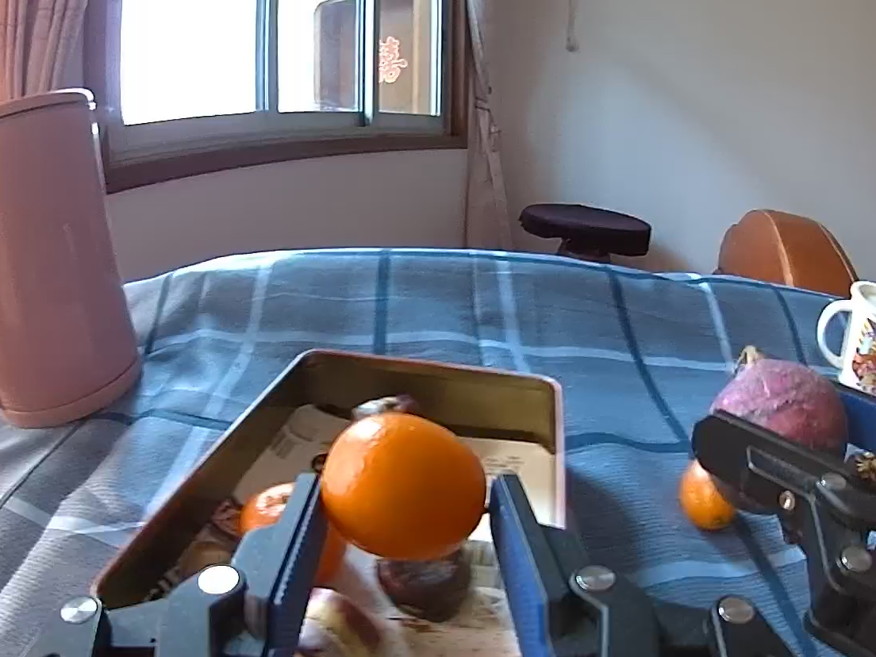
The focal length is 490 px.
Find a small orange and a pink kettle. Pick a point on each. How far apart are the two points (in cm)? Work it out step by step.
Small orange: at (401, 488), depth ≈ 10.0 cm
Pink kettle: at (48, 338), depth ≈ 27.0 cm
Gap across the image ≈ 25.1 cm
Depth gap = 27.0 − 10.0 = 17.0 cm
Total distance = √(gap across the image² + depth gap²) = √(25.1² + 17.0²) = 30.3 cm
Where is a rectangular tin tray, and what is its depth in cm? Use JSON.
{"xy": [485, 406], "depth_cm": 27.6}
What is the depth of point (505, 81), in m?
2.259
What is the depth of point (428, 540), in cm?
10.2
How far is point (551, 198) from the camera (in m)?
2.426
